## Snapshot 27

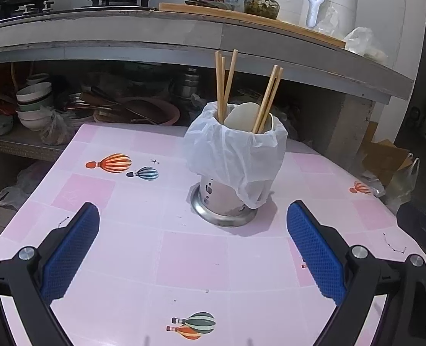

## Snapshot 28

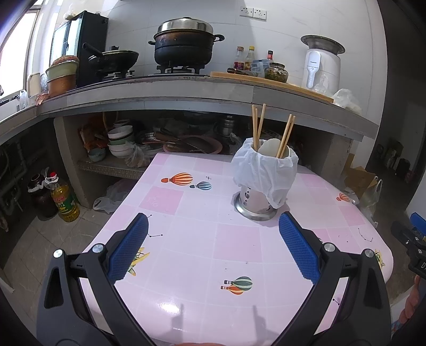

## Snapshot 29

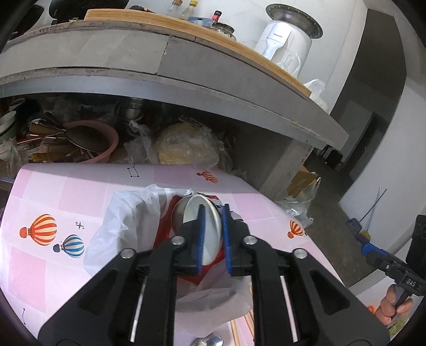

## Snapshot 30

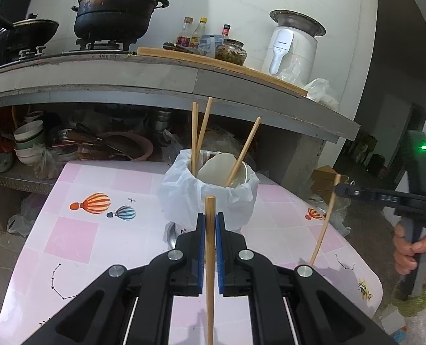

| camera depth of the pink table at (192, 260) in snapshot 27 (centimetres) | 32 |
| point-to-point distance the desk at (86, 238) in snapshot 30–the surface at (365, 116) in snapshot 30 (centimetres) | 502 |
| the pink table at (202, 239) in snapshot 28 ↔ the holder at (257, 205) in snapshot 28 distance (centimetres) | 15 |
